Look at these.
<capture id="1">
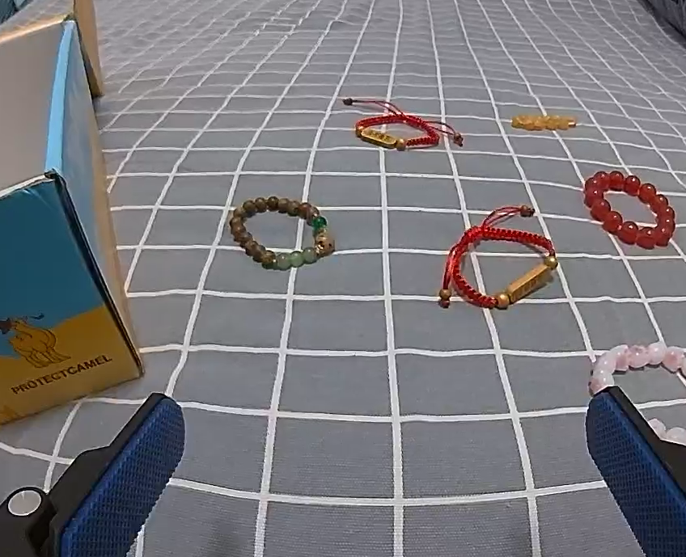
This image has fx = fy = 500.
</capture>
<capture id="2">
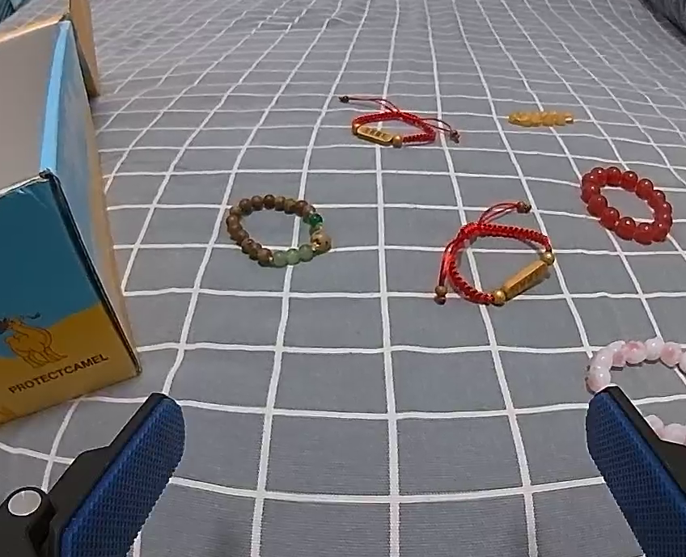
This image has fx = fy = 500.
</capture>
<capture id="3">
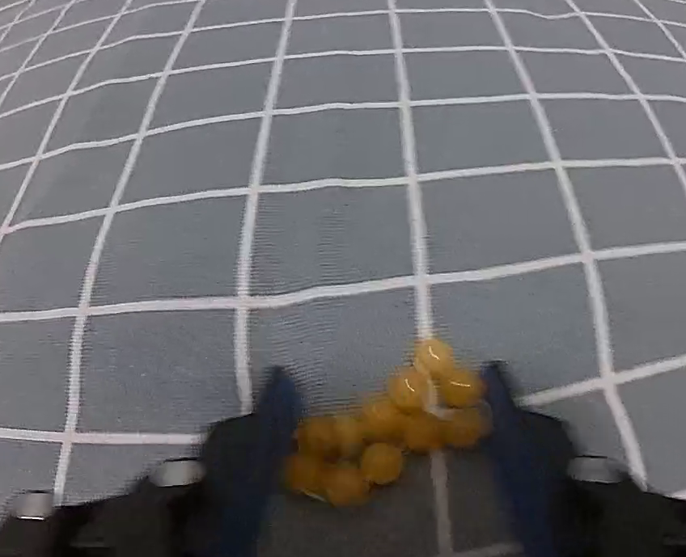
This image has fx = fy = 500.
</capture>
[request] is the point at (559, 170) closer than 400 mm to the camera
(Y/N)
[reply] Y.
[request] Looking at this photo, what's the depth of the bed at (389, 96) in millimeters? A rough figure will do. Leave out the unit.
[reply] 174
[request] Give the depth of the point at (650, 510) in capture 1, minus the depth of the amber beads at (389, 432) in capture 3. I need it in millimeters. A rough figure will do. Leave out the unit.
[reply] -38
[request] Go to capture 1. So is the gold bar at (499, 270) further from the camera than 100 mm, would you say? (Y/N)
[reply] Y.
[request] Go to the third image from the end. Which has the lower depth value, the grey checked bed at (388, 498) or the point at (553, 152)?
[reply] grey checked bed at (388, 498)
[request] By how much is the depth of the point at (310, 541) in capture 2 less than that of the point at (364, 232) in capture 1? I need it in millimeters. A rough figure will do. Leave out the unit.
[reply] 131
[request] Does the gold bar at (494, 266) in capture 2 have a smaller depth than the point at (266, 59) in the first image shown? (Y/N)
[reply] Y.
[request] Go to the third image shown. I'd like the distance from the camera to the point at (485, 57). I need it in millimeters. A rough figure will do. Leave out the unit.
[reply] 186
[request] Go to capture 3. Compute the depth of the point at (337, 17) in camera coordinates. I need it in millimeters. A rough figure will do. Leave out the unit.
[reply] 208
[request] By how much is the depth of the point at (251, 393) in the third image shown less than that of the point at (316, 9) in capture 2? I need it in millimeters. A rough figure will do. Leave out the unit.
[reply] 597
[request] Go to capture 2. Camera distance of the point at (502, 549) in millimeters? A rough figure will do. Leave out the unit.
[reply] 152
